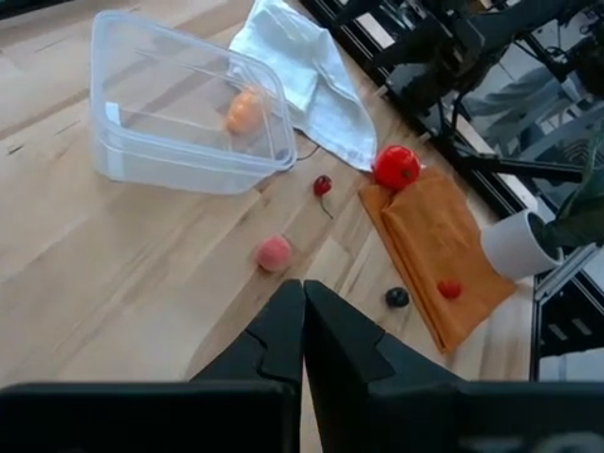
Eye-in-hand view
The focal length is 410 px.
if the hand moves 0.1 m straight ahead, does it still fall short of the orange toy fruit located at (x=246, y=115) yes
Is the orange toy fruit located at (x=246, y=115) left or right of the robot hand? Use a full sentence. The orange toy fruit located at (x=246, y=115) lies to the gripper's left.
